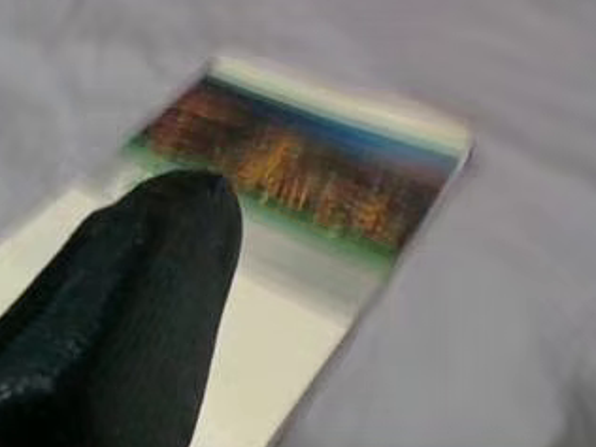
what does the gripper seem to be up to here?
reaching for a flat item
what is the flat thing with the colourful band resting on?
it's lying on a greyish cloth-like surface.
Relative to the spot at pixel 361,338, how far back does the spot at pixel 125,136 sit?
4.6 inches
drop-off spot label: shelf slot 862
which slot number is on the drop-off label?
slot 862
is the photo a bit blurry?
yes, it is
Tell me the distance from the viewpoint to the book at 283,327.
15.3 inches
